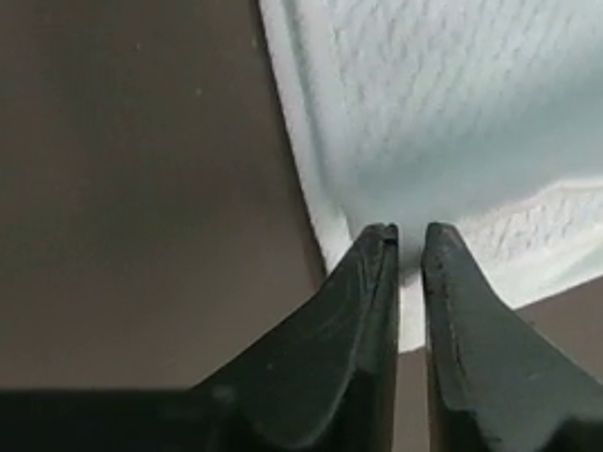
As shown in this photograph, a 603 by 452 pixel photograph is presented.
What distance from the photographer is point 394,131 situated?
172 mm

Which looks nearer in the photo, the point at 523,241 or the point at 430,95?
the point at 430,95

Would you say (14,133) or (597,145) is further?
(597,145)

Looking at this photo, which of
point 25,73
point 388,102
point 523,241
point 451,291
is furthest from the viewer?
point 523,241

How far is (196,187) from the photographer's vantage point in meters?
0.16

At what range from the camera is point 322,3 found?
6.16 inches

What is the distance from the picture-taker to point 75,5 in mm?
142

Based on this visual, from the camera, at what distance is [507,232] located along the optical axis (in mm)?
190

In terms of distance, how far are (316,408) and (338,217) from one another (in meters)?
0.10

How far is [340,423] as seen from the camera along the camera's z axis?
0.241ft

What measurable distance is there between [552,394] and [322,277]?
0.10 meters

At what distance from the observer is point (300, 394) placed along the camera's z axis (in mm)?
82

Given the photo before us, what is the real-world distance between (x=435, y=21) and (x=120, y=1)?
0.198ft

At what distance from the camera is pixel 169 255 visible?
16.4 cm

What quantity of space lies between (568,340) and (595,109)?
0.06 metres

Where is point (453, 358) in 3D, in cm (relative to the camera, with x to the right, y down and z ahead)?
(1.6, 1.3, 9.0)

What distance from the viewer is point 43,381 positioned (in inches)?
6.36

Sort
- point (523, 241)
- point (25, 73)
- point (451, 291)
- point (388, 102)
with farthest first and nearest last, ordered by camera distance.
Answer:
point (523, 241)
point (388, 102)
point (25, 73)
point (451, 291)

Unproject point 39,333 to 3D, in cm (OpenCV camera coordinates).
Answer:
(-4.4, 1.8, 15.8)

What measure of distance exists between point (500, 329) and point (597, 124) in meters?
0.11

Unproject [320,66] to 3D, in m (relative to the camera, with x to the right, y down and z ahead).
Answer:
(0.004, -0.029, 0.160)

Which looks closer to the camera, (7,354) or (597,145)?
(7,354)

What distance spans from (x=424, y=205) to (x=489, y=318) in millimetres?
74
